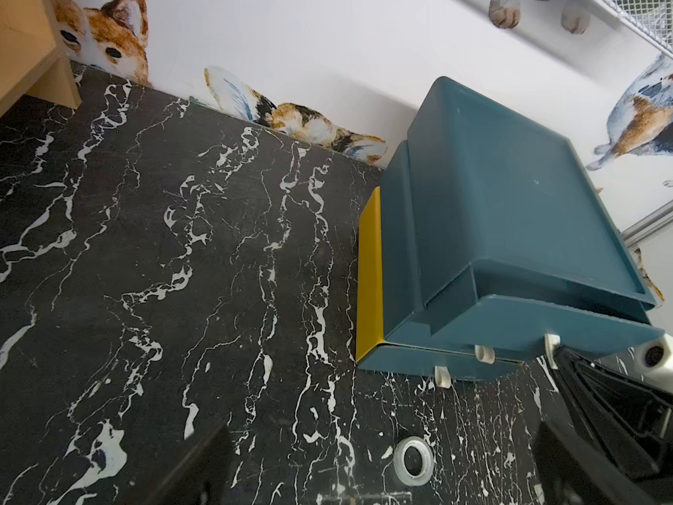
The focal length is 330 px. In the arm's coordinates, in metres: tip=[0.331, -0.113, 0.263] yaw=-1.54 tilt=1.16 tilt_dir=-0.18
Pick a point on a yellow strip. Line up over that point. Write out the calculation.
Yellow strip: pixel (371, 234)
Where the gripper would land: (257, 489)
Gap right in the image ≈ 0.072 m
Gap up in the image ≈ 0.244 m
Image right, in the arm's axes = (cos(yaw), sin(yaw)) = (cos(-1.54), sin(-1.54)) = (0.031, -1.000)
Image up, in the arm's axes = (-sin(yaw), cos(yaw)) = (1.000, 0.031)
Move = gap right × image right + gap up × image up = 0.072 × (0.031, -1.000) + 0.244 × (1.000, 0.031) = (0.246, -0.064) m
Goal = tip + move = (0.331, -0.113) + (0.246, -0.064) = (0.577, -0.177) m
Distance to move = √(0.246² + (-0.064)²) = 0.254 m
Lined up before the move (within 0.02 m)? 0.254 ≥ 0.02, so no
